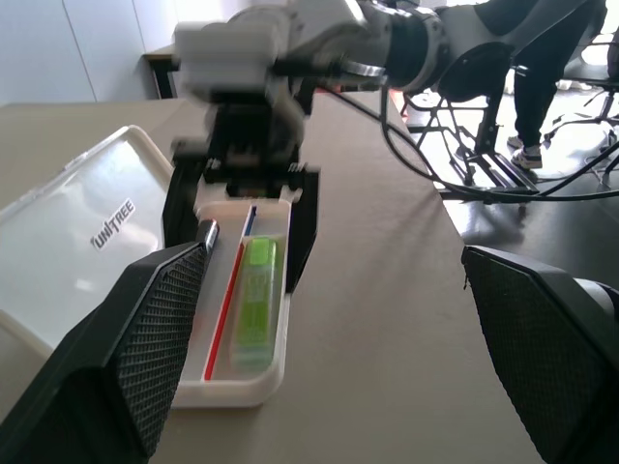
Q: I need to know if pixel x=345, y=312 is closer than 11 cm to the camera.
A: no
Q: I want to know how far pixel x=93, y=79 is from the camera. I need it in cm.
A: Seen from the camera, pixel x=93, y=79 lies at a depth of 92.5 cm.
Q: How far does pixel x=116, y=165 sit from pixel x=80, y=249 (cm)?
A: The vector from pixel x=80, y=249 to pixel x=116, y=165 has a length of 8.4 cm.
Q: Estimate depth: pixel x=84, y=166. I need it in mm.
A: Seen from the camera, pixel x=84, y=166 lies at a depth of 235 mm.
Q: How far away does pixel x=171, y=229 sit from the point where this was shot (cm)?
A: Seen from the camera, pixel x=171, y=229 lies at a depth of 20.8 cm.
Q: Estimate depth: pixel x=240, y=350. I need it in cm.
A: Looking through the camera, pixel x=240, y=350 is about 22.0 cm away.
